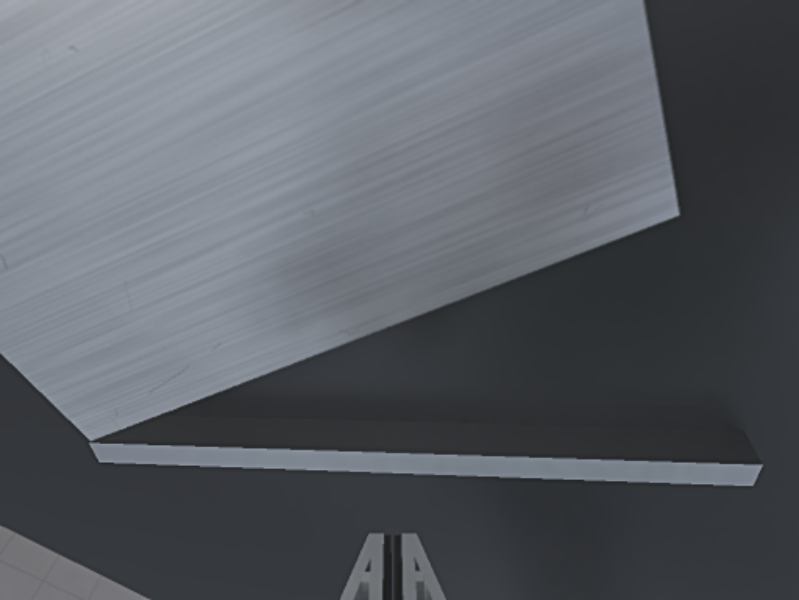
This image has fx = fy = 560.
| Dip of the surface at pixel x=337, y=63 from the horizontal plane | 9° |
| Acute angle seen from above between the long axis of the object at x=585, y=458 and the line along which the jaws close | 4° |
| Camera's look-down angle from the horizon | 55° |
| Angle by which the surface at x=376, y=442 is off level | 90° |
